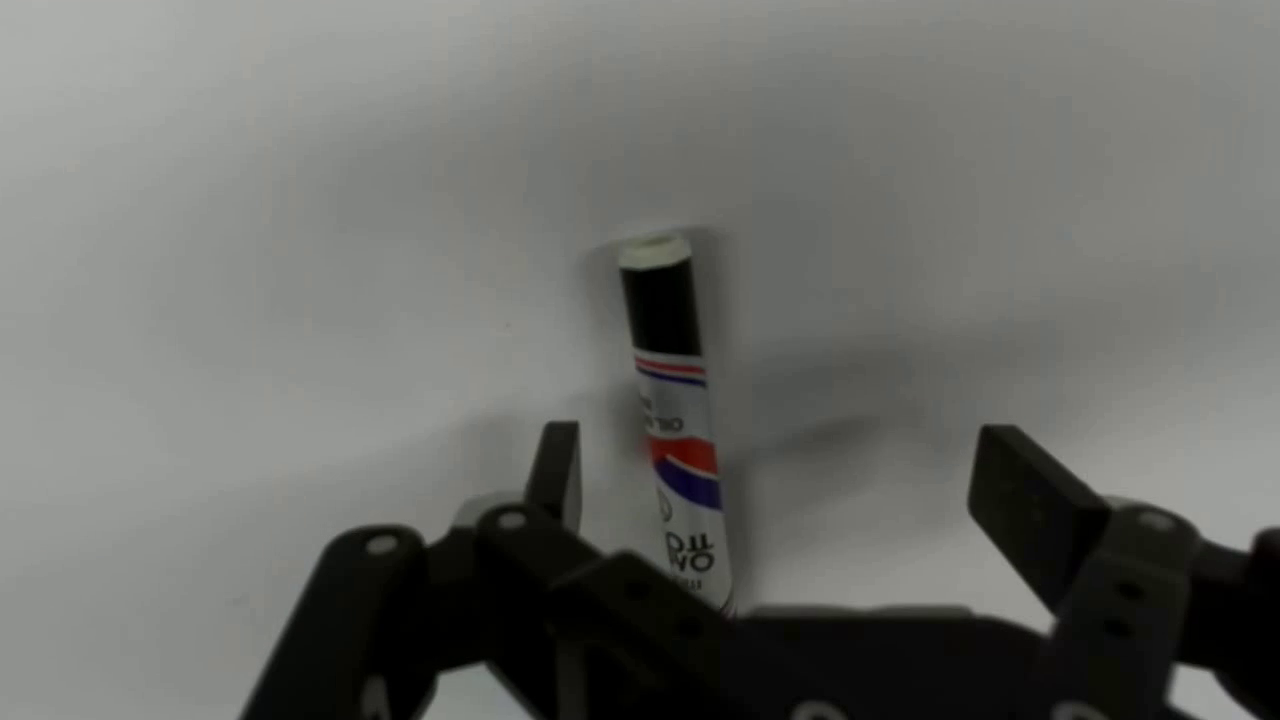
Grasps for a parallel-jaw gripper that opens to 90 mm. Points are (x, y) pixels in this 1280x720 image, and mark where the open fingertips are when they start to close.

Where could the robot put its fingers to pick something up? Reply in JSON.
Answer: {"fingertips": [[601, 440], [756, 416]]}

